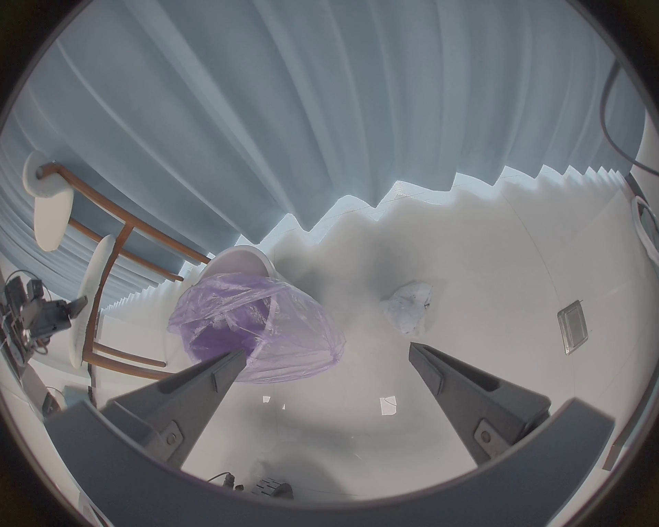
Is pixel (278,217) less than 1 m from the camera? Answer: Yes.
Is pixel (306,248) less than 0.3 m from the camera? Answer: No.
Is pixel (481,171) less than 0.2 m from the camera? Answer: No.
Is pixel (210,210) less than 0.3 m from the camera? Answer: No.
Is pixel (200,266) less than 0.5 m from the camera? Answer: No.
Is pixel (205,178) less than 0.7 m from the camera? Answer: Yes.
